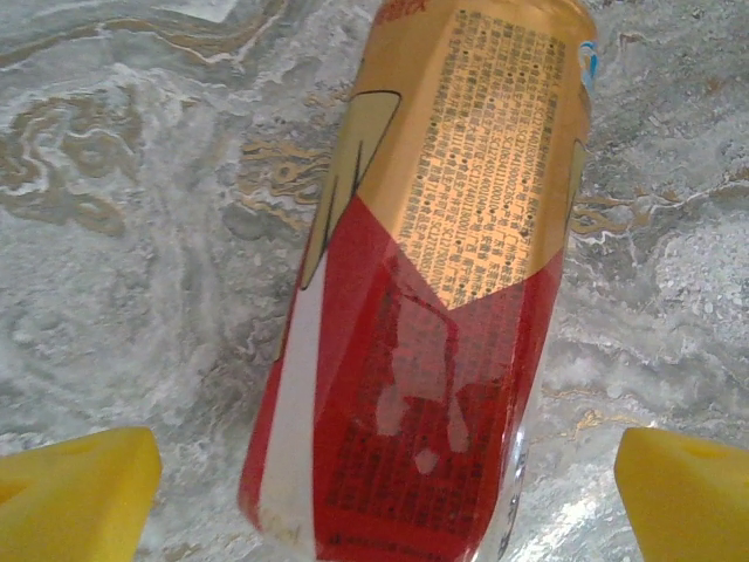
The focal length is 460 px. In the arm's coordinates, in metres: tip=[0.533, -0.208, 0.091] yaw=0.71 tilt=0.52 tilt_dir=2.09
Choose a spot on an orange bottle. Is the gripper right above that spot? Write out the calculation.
Orange bottle: at (386, 456)
Spot straight below the gripper: (385, 452)
Offset right in the picture ≈ 0.000 m
Offset up in the picture ≈ 0.000 m
Picture right, in the arm's axes = (cos(yaw), sin(yaw)) = (cos(0.71), sin(0.71)) = (0.758, 0.652)
Picture up, in the arm's axes = (-sin(yaw), cos(yaw)) = (-0.652, 0.758)
Move = offset right × picture right + offset up × picture up = 0.000 × (0.758, 0.652) + 0.000 × (-0.652, 0.758) = (0.000, 0.000) m
Goal = tip + move = (0.533, -0.208) + (0.000, 0.000) = (0.533, -0.208) m
Distance to move = √(0.000² + 0.000²) = 0.000 m
Lined up (within 0.02 m)? 0.000 < 0.02, so yes
